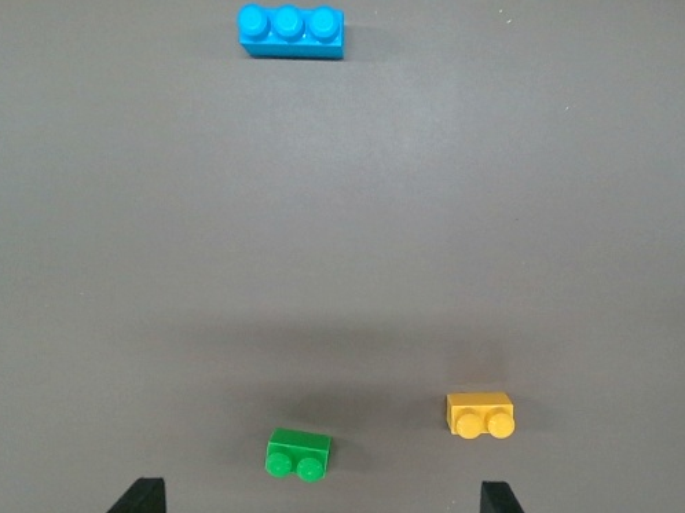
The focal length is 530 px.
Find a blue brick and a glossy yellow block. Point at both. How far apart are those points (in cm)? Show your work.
Blue brick: pixel (286, 30), depth: about 47.2 cm
Glossy yellow block: pixel (475, 414), depth: about 53.1 cm
Offset in the image plane: about 39.8 cm
Depth offset = 53.1 - 47.2 = 5.9 cm
Distance = sqrt(offset in the image plane^2 + depth offset^2) = sqrt(39.8^2 + 5.9^2) = 40.2 cm
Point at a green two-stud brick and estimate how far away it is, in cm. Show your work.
Position in the image: (301, 453)
Edges: (268, 451), (328, 460)
Apparent size = sqrt((328 - 268)^2 + (460 - 451)^2) = 61 px
Real size: about 6.2 cm
Depth = focal length * real size / apparent size = 530 * 6.2 / 61 = 53.9 cm
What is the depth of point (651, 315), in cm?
55.6
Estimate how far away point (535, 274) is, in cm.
55.1
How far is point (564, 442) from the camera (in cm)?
57.9
